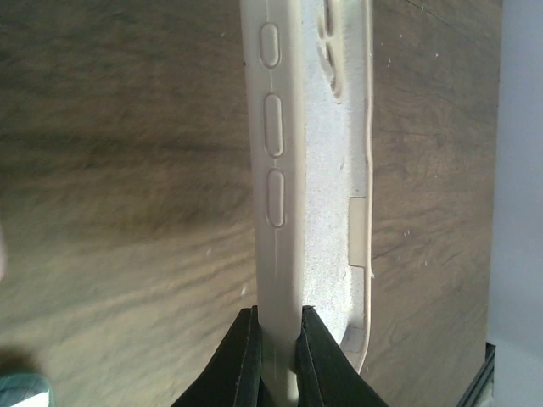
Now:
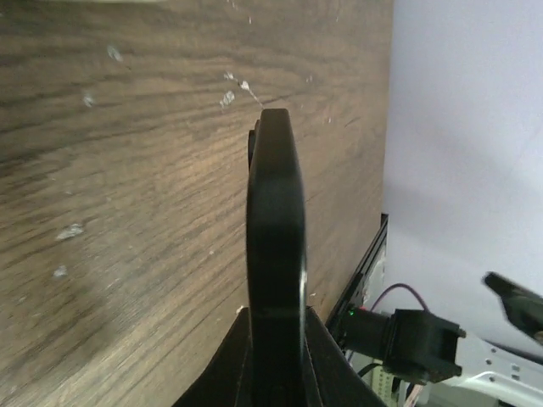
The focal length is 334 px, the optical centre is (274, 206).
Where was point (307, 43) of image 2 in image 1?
[406, 204]
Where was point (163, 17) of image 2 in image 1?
hidden
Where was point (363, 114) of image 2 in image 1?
[463, 248]
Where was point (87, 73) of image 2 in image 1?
[245, 273]
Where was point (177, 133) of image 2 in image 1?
hidden
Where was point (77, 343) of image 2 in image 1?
out of view
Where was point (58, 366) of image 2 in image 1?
out of view
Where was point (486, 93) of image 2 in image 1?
out of view
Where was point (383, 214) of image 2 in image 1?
[488, 345]
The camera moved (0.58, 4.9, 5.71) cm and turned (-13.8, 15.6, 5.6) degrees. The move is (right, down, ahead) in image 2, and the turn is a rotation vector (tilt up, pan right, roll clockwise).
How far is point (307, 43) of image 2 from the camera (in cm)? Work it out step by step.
In image 1: (406, 204)
Lens distortion: small
Without the rotation = (406, 204) rotated by (13.8, -15.6, -5.6) degrees = (307, 116)
Parallax in y = 116 - 43 = 73 px
Pixels from centre = 116 - 206 = -90 px
Depth = (focal length · move down - pixels from centre · move ahead) / parallax = (334 · 4.9 - (-90) · 5.71) / 73 = (1636.6 - (-513.9)) / 73 = 2150.5 / 73 = 29.5 cm
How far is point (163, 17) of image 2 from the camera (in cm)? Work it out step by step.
In image 1: hidden, so can't triangulate
Depth by eye ≈ 15.5 cm
